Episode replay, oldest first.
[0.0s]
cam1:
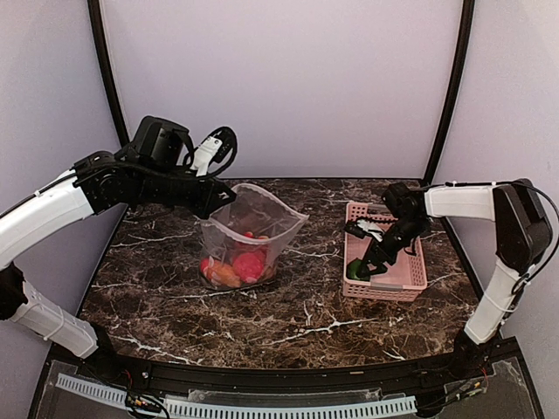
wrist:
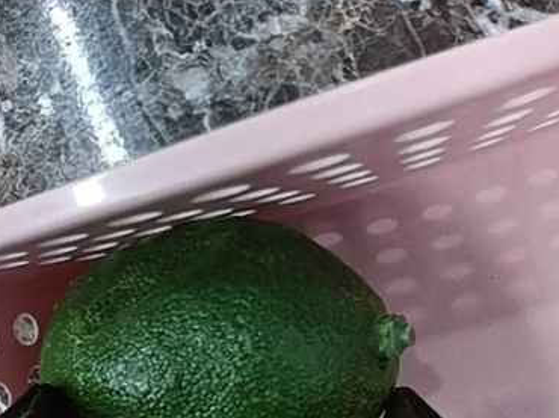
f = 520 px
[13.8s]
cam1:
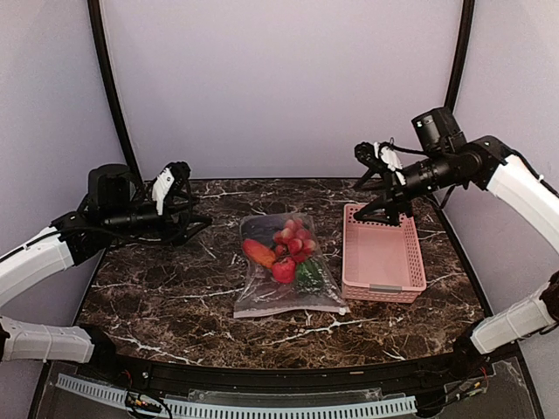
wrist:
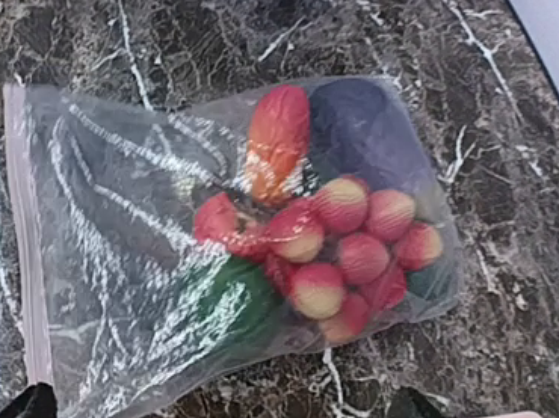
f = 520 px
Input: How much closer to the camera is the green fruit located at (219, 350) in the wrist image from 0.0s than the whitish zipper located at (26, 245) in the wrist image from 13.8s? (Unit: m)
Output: 0.318 m
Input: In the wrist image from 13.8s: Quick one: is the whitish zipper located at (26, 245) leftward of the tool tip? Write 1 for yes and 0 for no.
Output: 1
